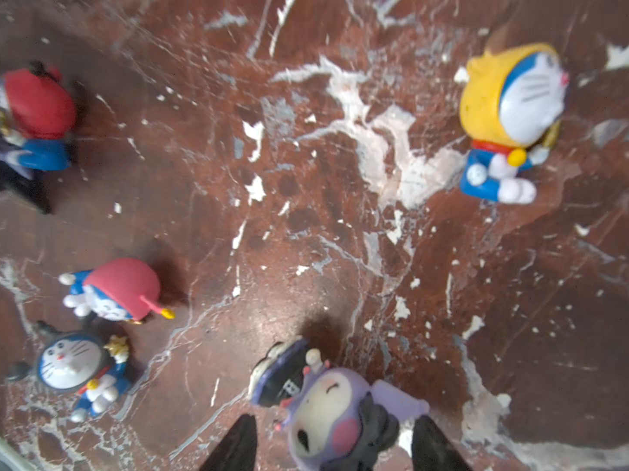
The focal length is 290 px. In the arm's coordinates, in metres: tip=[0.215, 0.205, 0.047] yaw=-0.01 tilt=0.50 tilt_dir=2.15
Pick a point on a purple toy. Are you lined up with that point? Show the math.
Purple toy: at (339, 431)
Spot straight below the gripper: (331, 419)
Gap right in the picture ~ 0.003 m
Gap up in the picture ~ -0.003 m
Picture right, in the arm's axes = (cos(yaw), sin(yaw)) = (cos(-0.01), sin(-0.01)) = (1.000, -0.010)
Picture up, in the arm's axes = (-sin(yaw), cos(yaw)) = (0.010, 1.000)
Move = gap right * picture right + gap up * picture up = 0.003 * (1.000, -0.010) + (-0.003) * (0.010, 1.000) = (0.003, -0.003) m
Target = tip + move = (0.215, 0.205) + (0.003, -0.003) = (0.218, 0.202) m
Length of the move = sqrt(0.003**2 + (-0.003)**2) = 0.004 m
Lined up (within 0.02 m)? 0.004 < 0.02, so yes
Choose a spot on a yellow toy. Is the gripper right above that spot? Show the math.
Yellow toy: at (510, 117)
Spot straight below the gripper: (331, 419)
Gap right in the picture ~ 0.052 m
Gap up in the picture ~ 0.091 m
Picture right, in the arm's axes = (cos(yaw), sin(yaw)) = (cos(-0.01), sin(-0.01)) = (1.000, -0.010)
Picture up, in the arm's axes = (-sin(yaw), cos(yaw)) = (0.010, 1.000)
Move = gap right * picture right + gap up * picture up = 0.052 * (1.000, -0.010) + 0.091 * (0.010, 1.000) = (0.053, 0.090) m
Target = tip + move = (0.215, 0.205) + (0.053, 0.090) = (0.268, 0.295) m
Length of the move = sqrt(0.053**2 + 0.090**2) = 0.104 m
Lined up (within 0.02 m)? 0.104 >= 0.02, so no
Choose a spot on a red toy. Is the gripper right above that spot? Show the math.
Red toy: at (38, 107)
Spot straight below the gripper: (331, 419)
Gap right in the picture ~ -0.145 m
Gap up in the picture ~ 0.117 m
Picture right, in the arm's axes = (cos(yaw), sin(yaw)) = (cos(-0.01), sin(-0.01)) = (1.000, -0.010)
Picture up, in the arm's axes = (-sin(yaw), cos(yaw)) = (0.010, 1.000)
Move = gap right * picture right + gap up * picture up = -0.145 * (1.000, -0.010) + 0.117 * (0.010, 1.000) = (-0.144, 0.118) m
Target = tip + move = (0.215, 0.205) + (-0.144, 0.118) = (0.071, 0.323) m
Length of the move = sqrt((-0.144)**2 + 0.118**2) = 0.186 m
Lined up (within 0.02 m)? 0.186 >= 0.02, so no
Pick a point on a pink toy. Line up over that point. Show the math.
Pink toy: at (118, 292)
Spot straight below the gripper: (331, 419)
Gap right in the picture ~ -0.099 m
Gap up in the picture ~ 0.036 m
Picture right, in the arm's axes = (cos(yaw), sin(yaw)) = (cos(-0.01), sin(-0.01)) = (1.000, -0.010)
Picture up, in the arm's axes = (-sin(yaw), cos(yaw)) = (0.010, 1.000)
Move = gap right * picture right + gap up * picture up = -0.099 * (1.000, -0.010) + 0.036 * (0.010, 1.000) = (-0.099, 0.037) m
Target = tip + move = (0.215, 0.205) + (-0.099, 0.037) = (0.116, 0.242) m
Length of the move = sqrt((-0.099)**2 + 0.037**2) = 0.106 m
Already lined up (within 0.02 m)? 0.106 >= 0.02, so no
